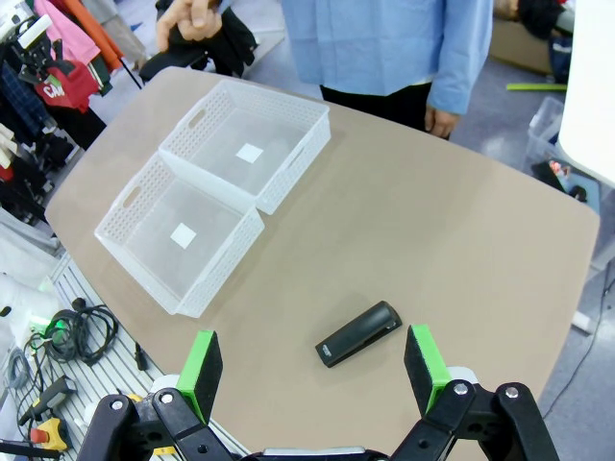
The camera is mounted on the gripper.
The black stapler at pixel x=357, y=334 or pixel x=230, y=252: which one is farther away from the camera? pixel x=230, y=252
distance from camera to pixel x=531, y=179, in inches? 19.7 inches
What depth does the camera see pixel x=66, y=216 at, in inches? 30.5 inches
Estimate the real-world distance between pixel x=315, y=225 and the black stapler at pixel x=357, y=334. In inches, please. 8.2 inches
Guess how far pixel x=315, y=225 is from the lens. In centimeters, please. 56.7 centimeters
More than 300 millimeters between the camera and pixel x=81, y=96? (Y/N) Y
